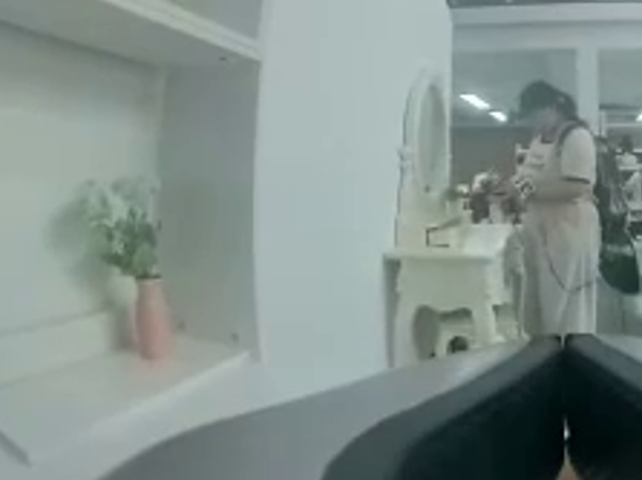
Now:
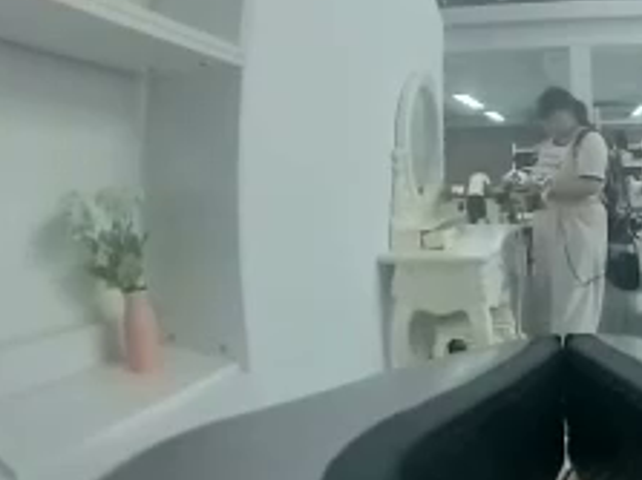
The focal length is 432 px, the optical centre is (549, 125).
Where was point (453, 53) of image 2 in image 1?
[461, 53]
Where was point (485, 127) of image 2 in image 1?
[490, 128]
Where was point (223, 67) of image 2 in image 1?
[242, 62]
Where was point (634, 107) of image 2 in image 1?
[640, 111]
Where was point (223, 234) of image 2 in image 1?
[238, 225]
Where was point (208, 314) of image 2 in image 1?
[221, 304]
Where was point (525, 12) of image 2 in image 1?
[533, 14]
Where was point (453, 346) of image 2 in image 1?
[455, 344]
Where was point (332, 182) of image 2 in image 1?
[341, 178]
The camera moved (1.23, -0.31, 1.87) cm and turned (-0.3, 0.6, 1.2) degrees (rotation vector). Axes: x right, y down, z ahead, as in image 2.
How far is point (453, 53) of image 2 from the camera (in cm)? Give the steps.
In image 1: (461, 53)
Lens distortion: small
Corrected for the turn = (461, 53) rotated by (0.3, -0.6, -1.2) degrees = (455, 52)
Disparity in x = 455 - 453 = 2 px, too small to triangulate
Depth ≈ 474.2 cm
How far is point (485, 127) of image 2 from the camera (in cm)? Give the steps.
In image 1: (490, 128)
Lens distortion: small
Corrected for the turn = (490, 128) rotated by (0.3, -0.6, -1.2) degrees = (485, 127)
Disparity in x = 485 - 485 = 0 px, too small to triangulate
Depth ≈ 497.2 cm
